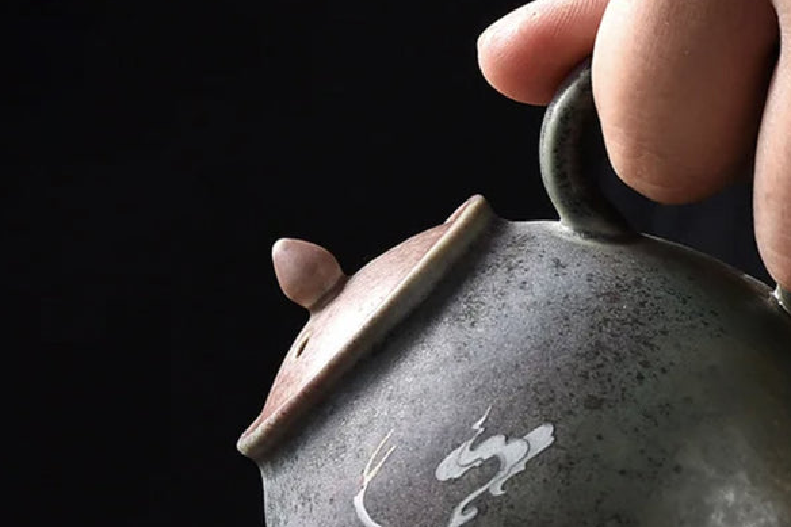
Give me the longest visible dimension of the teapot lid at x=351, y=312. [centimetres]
4 centimetres
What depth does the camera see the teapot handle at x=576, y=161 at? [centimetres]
34 centimetres
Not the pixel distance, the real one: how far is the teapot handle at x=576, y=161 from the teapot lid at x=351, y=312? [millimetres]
35 millimetres
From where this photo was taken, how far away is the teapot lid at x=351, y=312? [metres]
0.34 metres
